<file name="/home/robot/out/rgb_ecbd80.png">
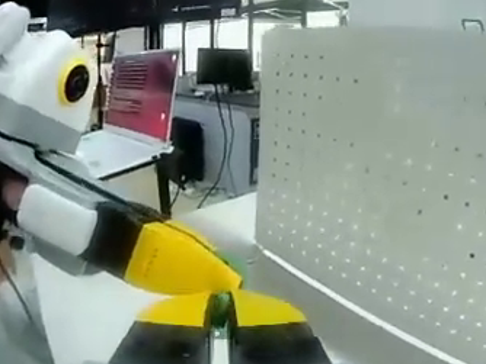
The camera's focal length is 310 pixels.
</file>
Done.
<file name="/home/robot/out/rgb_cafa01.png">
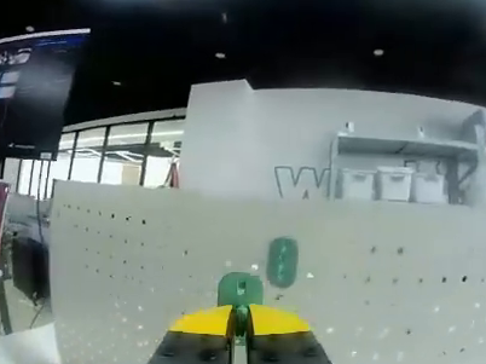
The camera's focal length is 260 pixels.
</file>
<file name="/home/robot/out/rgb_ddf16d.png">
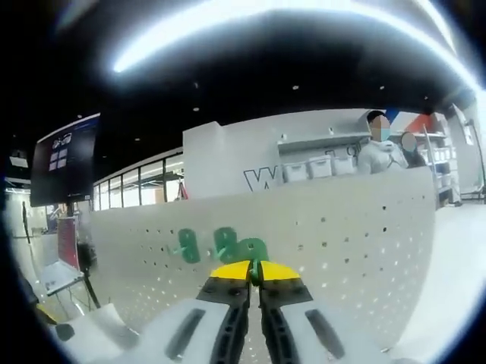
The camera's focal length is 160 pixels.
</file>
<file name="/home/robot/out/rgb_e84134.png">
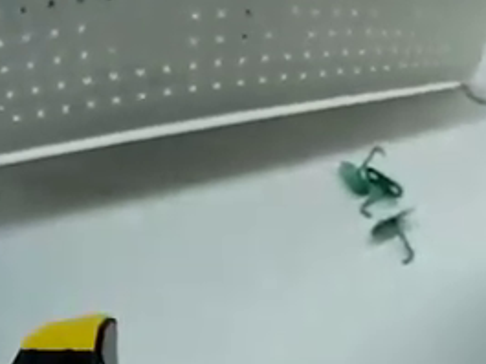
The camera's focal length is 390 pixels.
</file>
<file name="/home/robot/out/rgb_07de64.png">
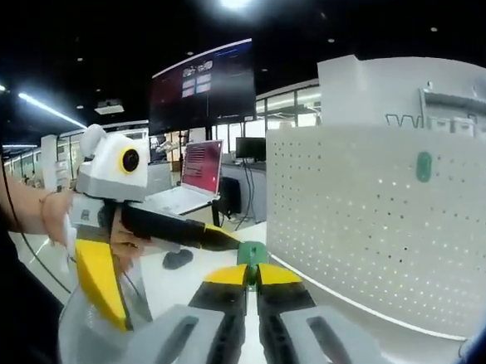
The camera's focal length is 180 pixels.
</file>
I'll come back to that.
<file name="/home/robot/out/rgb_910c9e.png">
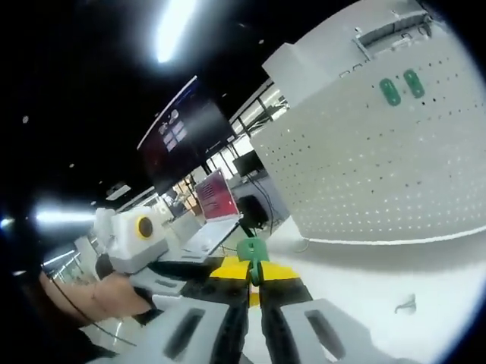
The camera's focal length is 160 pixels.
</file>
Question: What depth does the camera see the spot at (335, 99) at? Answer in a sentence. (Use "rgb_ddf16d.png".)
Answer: The camera's distance to the spot at (335, 99) comes out to 2302 mm.

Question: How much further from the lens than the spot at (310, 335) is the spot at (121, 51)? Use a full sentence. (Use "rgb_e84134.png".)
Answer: Seen from the camera, the spot at (121, 51) lies further off than the spot at (310, 335) by about 71 mm.

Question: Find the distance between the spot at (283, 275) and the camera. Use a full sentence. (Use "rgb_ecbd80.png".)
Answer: From where the picture was taken, the spot at (283, 275) is about 481 mm away.

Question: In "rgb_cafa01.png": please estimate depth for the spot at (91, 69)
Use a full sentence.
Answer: Measured from the camera, the spot at (91, 69) is 2747 mm away.

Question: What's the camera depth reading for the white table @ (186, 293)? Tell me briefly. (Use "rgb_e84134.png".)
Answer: The depth of the white table @ (186, 293) is 276 mm.

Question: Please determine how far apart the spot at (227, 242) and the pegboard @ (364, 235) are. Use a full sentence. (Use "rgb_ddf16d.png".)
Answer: The spot at (227, 242) and the pegboard @ (364, 235) sit about 152 mm from each other.

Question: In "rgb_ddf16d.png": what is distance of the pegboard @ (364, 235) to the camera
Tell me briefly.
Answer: The camera is separated from the pegboard @ (364, 235) by 138 mm.

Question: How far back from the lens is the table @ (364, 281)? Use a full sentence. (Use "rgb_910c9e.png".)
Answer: The table @ (364, 281) has a depth from the camera of 232 mm.

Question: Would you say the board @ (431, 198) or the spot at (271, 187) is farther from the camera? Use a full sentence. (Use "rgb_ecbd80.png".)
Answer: In terms of distance to the camera, between the board @ (431, 198) and the spot at (271, 187) the larger belongs to the spot at (271, 187).

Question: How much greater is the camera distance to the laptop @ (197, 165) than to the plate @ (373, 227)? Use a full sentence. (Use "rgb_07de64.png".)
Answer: The laptop @ (197, 165) is farther from the camera than the plate @ (373, 227) by 605 mm.

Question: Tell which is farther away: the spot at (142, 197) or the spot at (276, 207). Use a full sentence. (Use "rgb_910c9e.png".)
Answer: Of the spot at (142, 197) and the spot at (276, 207), the one sitting further away is the spot at (142, 197).

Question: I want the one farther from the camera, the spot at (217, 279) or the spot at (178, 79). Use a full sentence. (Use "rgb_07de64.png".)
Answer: Of the spot at (217, 279) and the spot at (178, 79), the more distant from the viewpoint is the spot at (178, 79).

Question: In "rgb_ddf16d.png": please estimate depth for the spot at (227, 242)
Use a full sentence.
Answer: From the look of it, the spot at (227, 242) is 166 mm from the camera.

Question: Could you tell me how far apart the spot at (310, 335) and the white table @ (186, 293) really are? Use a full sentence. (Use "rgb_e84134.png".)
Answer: Measured in 3D, the distance from the spot at (310, 335) to the white table @ (186, 293) is 93 mm.

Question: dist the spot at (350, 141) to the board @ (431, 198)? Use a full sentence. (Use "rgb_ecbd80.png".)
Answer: The distance separating the spot at (350, 141) and the board @ (431, 198) is roughly 121 mm.

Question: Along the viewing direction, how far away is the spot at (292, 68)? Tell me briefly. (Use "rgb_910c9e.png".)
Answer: The spot at (292, 68) is at a depth of 2174 mm.

